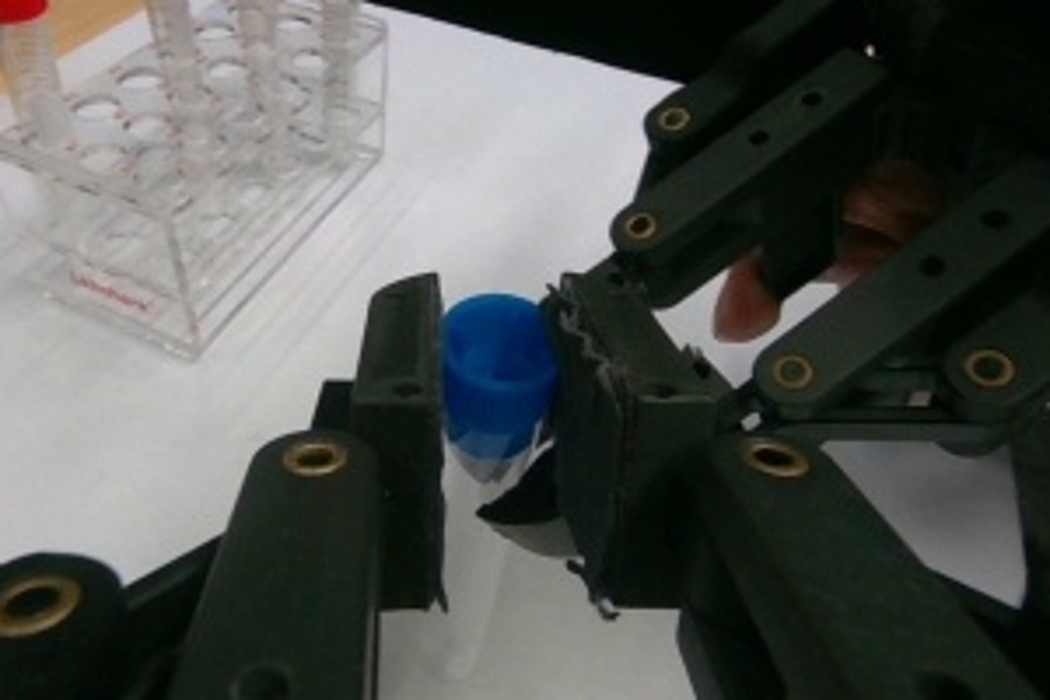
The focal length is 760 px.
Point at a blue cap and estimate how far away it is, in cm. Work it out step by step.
Pixel: (495, 341)
Endpoints: (498, 295), (498, 456)
Apparent size = 456 − 295 = 161 px
Actual size ≈ 2.1 cm
Distance from the camera = focal length × actual size / apparent size = 760 × 2.1 / 161 = 9.9 cm
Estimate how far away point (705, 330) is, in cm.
31.7
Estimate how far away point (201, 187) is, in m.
0.254
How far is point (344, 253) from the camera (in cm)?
33.8
